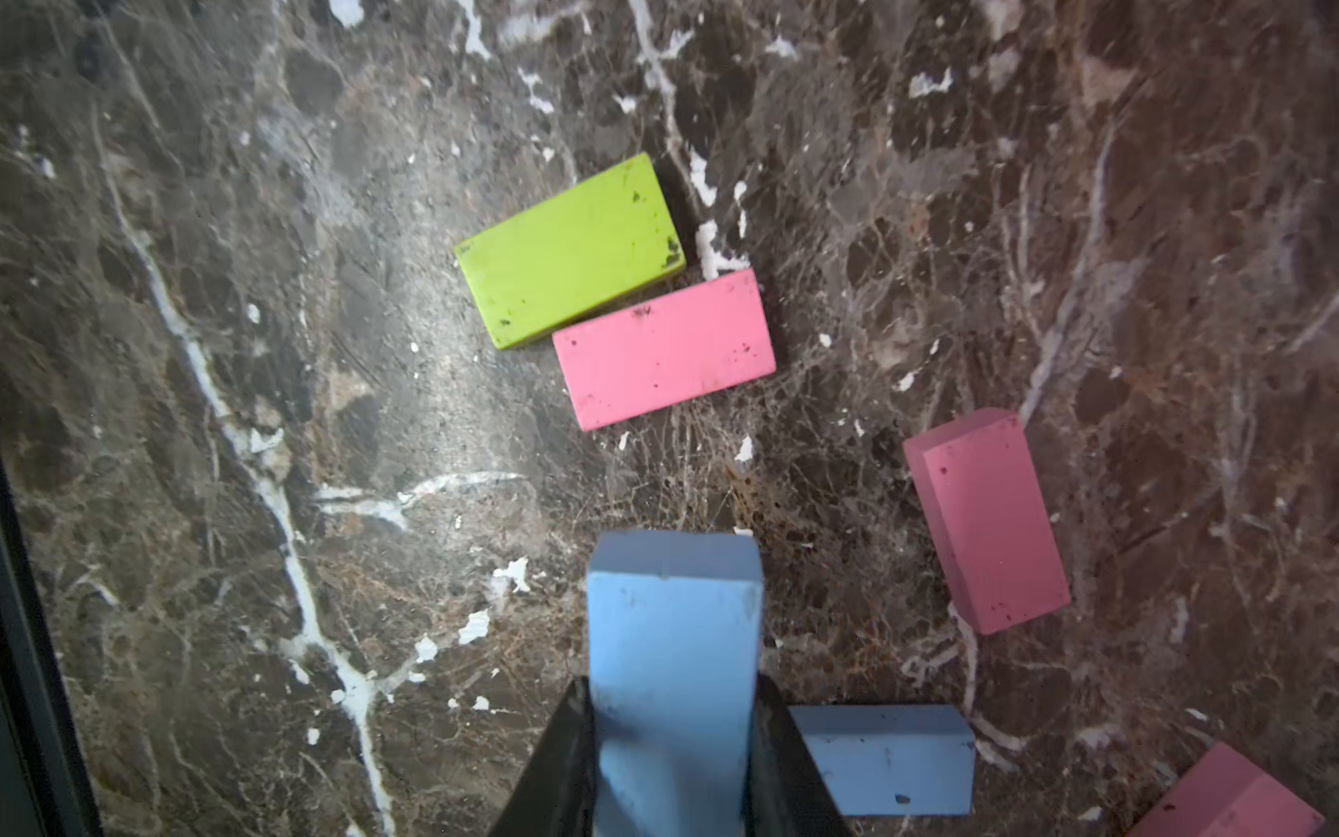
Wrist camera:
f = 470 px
Query: To make the blue block @ (671,585) as far from the camera as the pink block @ (685,344), which way would the blue block @ (671,585) need to move, toward the camera or away from the camera?
Result: away from the camera
Query: Would the lens need a shorter focus distance for the lime green block @ (593,245) than for the blue block @ (671,585)?
Result: no
